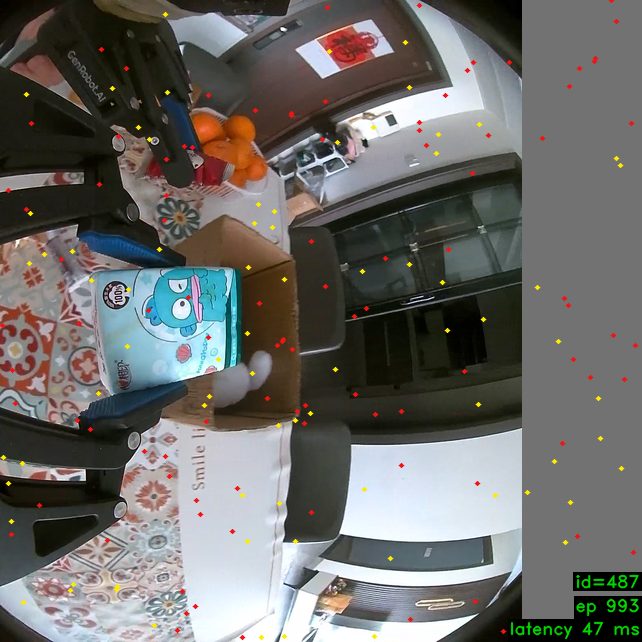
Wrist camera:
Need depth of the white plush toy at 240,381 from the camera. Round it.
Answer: 32 cm or so.
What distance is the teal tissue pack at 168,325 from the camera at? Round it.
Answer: Close to 10 cm.
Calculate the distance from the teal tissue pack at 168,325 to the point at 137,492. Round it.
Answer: Roughly 31 cm in a straight line.
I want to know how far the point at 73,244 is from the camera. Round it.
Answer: That's 27 cm.
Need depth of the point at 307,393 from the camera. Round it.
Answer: The depth is 169 cm.
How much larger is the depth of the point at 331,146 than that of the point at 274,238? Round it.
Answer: Approximately 78 cm.
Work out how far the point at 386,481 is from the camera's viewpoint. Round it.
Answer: I'd estimate 94 cm.
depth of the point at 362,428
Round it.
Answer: I'd estimate 129 cm.
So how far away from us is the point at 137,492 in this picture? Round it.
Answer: The point at 137,492 sits about 26 cm away.
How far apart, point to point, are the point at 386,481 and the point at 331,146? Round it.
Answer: approx 219 cm
